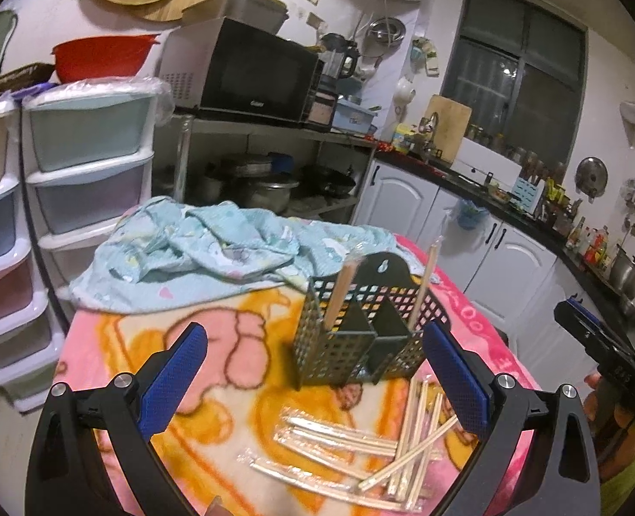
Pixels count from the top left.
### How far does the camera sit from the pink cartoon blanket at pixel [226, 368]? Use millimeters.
287 millimeters.

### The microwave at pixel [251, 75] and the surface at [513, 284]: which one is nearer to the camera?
The microwave at pixel [251, 75].

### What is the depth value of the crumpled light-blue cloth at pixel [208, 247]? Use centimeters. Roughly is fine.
43 centimeters.

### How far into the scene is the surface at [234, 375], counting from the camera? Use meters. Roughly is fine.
0.28 meters.

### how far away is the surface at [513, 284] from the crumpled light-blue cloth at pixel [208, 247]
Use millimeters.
1519 millimeters.

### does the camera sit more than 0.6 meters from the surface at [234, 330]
No.

